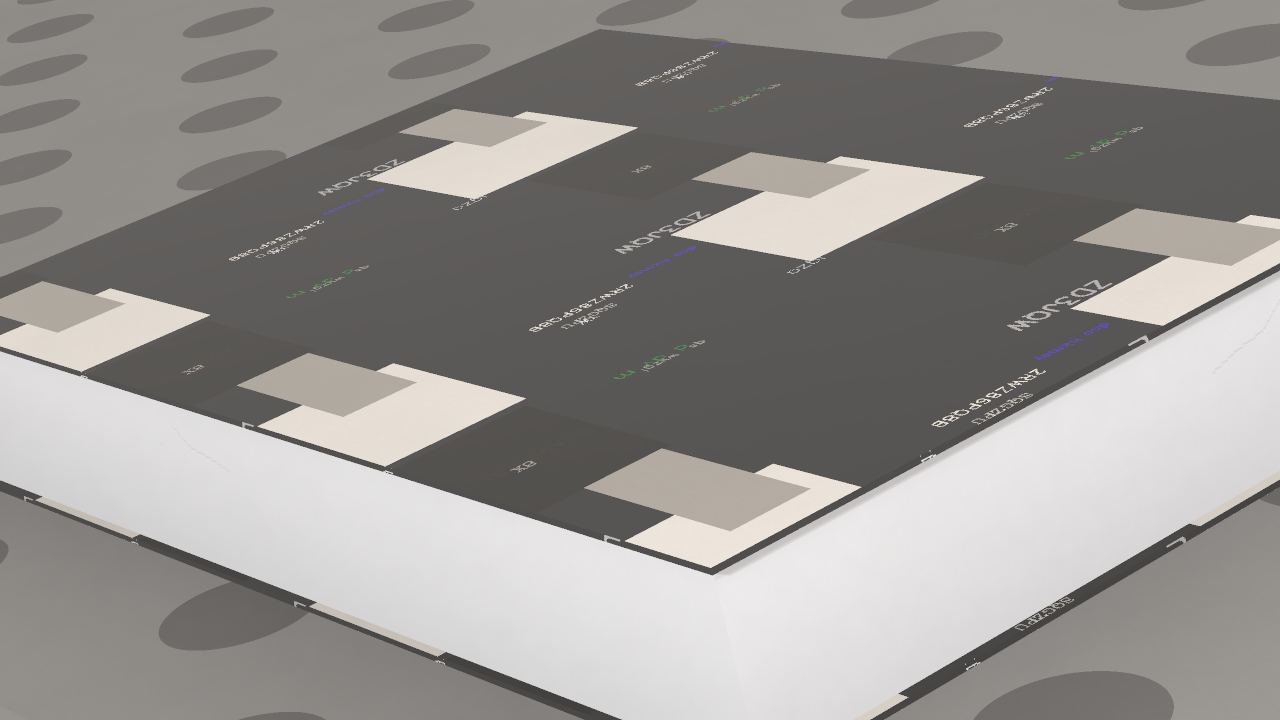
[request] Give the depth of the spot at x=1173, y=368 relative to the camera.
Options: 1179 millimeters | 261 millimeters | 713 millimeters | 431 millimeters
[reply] 431 millimeters
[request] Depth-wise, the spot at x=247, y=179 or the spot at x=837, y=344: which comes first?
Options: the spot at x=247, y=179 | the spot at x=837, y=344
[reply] the spot at x=837, y=344
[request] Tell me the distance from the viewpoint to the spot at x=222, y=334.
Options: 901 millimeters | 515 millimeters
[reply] 515 millimeters
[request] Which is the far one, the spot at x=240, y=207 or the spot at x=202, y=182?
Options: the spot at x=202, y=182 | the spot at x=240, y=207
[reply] the spot at x=202, y=182
